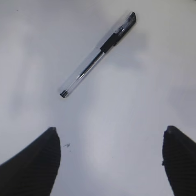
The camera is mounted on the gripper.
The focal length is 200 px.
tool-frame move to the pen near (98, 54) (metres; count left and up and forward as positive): (0.013, 0.005, 0.169)
